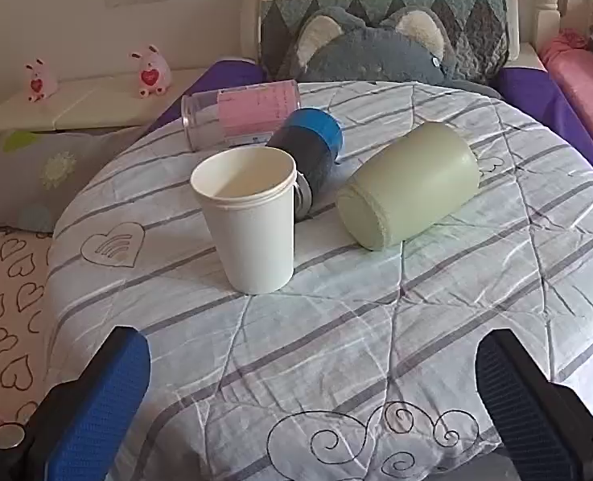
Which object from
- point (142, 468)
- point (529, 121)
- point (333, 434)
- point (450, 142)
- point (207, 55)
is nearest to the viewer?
point (333, 434)

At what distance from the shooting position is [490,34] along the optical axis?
3.649 feet

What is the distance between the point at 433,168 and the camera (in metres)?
0.38

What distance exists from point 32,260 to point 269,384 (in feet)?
3.50

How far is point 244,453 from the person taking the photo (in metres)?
0.28

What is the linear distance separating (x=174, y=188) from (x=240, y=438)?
0.963 feet

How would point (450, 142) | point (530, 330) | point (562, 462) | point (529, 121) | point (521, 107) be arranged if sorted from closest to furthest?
point (562, 462) < point (530, 330) < point (450, 142) < point (529, 121) < point (521, 107)

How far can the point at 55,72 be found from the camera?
172.6 cm

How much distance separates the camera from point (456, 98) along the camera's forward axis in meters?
0.61

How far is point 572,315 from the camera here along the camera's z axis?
309 mm

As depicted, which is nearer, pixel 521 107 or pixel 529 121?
pixel 529 121

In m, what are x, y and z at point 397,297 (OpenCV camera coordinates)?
(0.072, 0.041, 0.350)

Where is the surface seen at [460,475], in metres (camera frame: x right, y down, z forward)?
(0.116, 0.171, 0.315)

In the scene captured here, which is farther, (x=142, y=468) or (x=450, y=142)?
(x=450, y=142)

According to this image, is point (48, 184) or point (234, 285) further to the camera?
point (48, 184)

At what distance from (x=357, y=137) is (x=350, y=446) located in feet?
1.21

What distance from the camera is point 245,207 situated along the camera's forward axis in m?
0.31

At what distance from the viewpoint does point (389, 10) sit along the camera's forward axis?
1161 millimetres

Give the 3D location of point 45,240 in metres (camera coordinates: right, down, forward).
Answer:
(-0.668, 0.008, 1.204)

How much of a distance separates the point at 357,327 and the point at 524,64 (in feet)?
3.46

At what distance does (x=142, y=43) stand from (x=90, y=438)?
1.73m

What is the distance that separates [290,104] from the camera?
0.53 m

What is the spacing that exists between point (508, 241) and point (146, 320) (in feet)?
0.95
